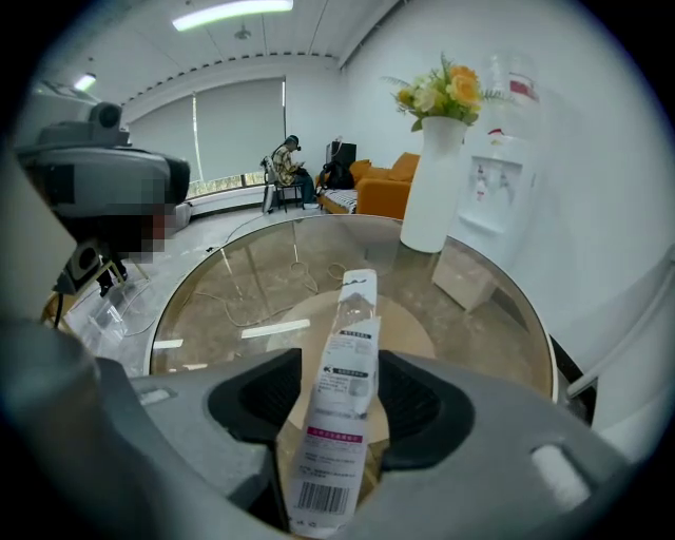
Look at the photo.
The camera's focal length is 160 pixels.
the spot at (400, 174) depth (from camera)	1.19 meters.
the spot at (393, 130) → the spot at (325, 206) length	1.21 meters.
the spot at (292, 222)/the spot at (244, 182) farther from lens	The spot at (244, 182).
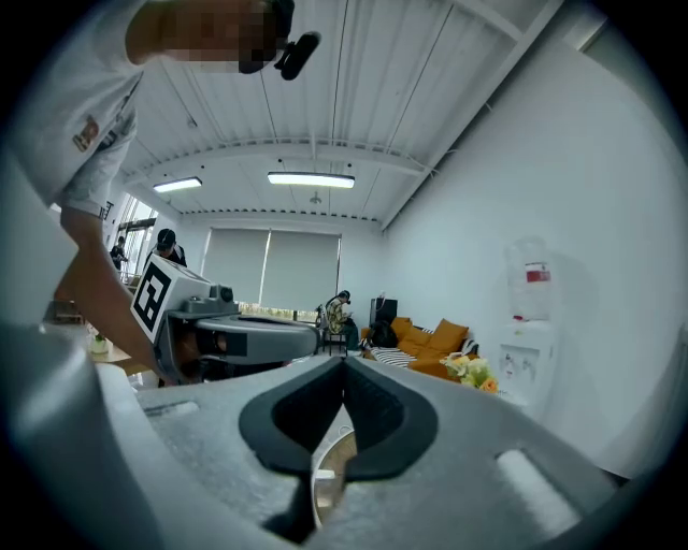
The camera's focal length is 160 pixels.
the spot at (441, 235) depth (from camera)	1.85 meters.
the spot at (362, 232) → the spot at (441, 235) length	2.20 meters.
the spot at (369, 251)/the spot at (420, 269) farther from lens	The spot at (369, 251).
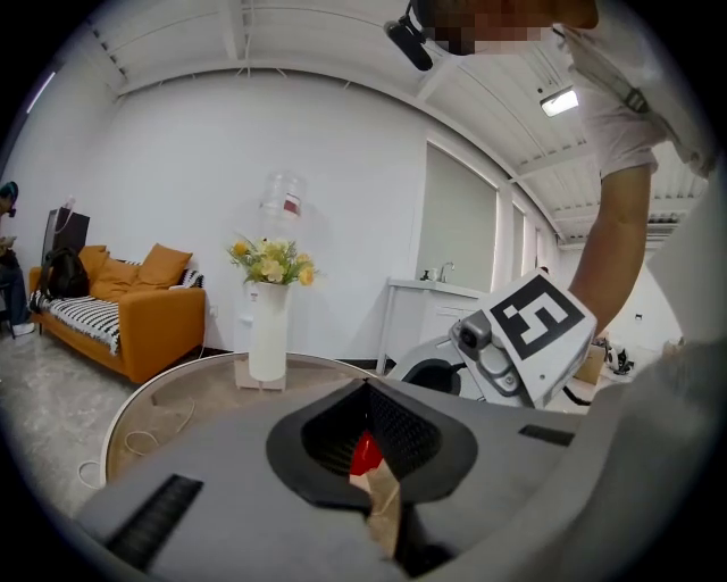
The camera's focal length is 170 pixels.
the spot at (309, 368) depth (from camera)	0.50 meters.
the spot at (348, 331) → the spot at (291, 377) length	0.95 meters.
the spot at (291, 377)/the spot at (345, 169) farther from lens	The spot at (345, 169).
